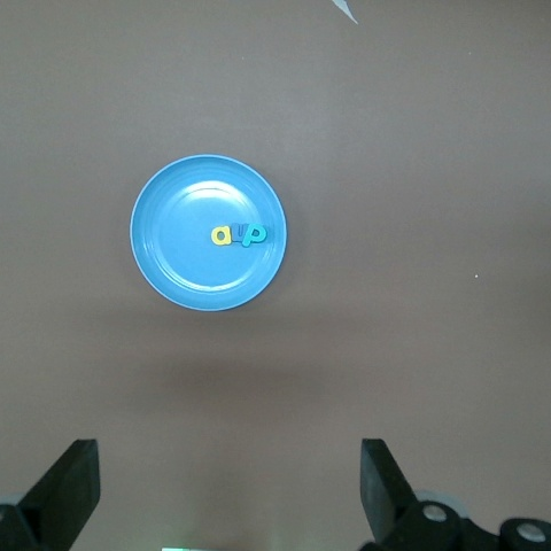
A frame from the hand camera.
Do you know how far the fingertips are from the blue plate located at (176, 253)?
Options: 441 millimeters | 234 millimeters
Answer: 441 millimeters
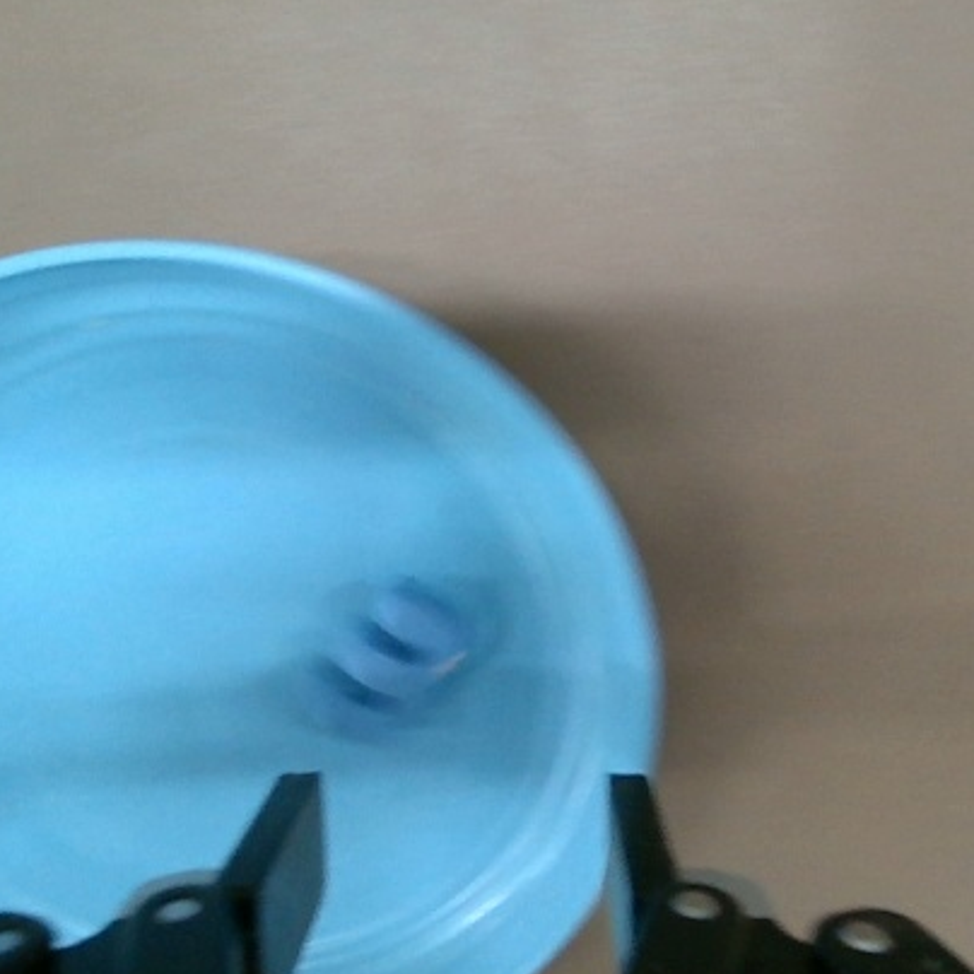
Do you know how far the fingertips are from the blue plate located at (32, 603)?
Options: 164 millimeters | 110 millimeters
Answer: 110 millimeters
